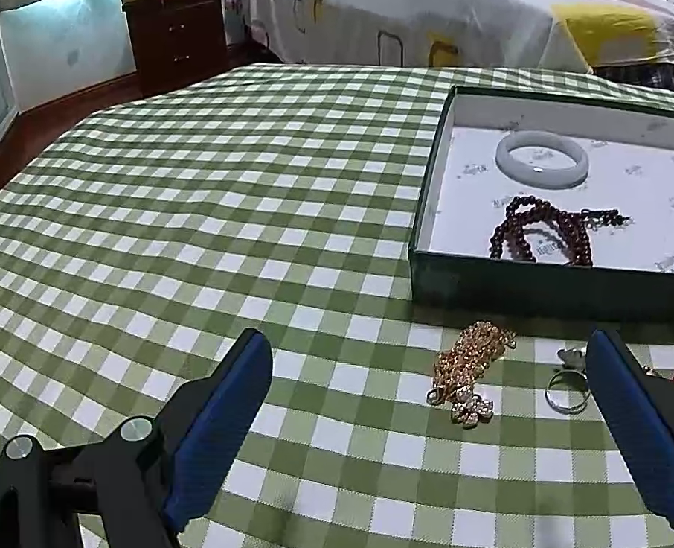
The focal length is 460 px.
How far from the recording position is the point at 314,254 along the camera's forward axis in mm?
259

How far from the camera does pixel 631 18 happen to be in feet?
1.567

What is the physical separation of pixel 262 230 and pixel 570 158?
229 mm

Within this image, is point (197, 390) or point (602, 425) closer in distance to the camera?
point (197, 390)

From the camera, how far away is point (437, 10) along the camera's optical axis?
64.6 cm

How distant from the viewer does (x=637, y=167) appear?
11.34 inches

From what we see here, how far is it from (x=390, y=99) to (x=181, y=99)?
9.49 inches

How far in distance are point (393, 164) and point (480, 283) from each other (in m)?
0.154

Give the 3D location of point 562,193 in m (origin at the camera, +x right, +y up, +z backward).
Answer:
(0.148, 0.052, -0.273)

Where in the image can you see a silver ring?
(565,392)

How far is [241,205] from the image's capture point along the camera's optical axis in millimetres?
304

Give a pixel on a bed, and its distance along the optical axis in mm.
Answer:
(504, 3), 513 mm

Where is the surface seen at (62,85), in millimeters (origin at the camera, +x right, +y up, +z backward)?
(-1524, 907, -1986)

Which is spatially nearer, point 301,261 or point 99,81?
point 301,261

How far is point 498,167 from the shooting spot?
0.301 metres

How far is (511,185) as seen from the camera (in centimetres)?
28.6

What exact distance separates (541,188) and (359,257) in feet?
0.436

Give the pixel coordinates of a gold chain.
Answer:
(472, 368)

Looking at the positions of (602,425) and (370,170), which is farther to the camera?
(370,170)

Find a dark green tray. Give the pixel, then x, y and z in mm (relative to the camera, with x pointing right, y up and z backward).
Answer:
(645, 290), at (136, -11, -172)

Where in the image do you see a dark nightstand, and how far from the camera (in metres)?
(178,31), 1.777 metres

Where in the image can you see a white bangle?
[542, 156]

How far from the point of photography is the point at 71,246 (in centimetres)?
29.0
